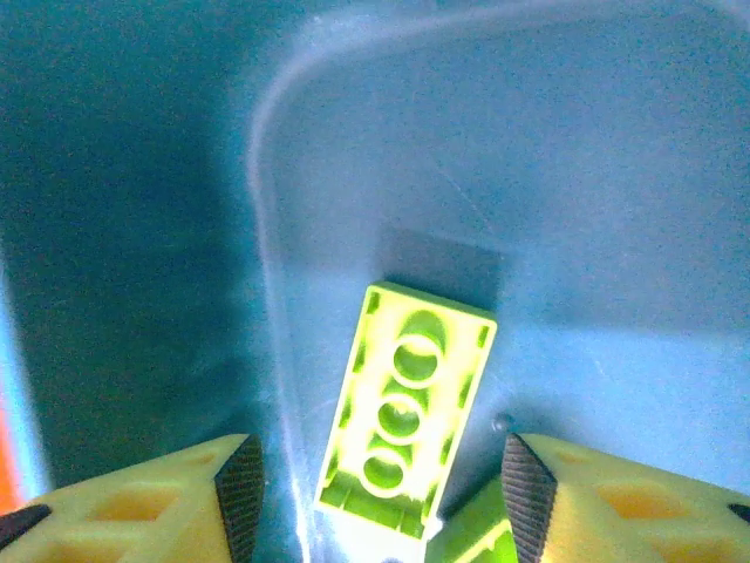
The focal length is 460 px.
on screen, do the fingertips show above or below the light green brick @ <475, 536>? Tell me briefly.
In the photo, the fingertips are above the light green brick @ <475, 536>.
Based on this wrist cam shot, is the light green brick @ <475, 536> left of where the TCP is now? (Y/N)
N
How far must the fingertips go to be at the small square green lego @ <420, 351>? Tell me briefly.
Distance from the claw tips to the small square green lego @ <420, 351> is estimated at 3.0cm.
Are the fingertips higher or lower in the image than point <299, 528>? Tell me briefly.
In the image, the fingertips appear higher than point <299, 528>.
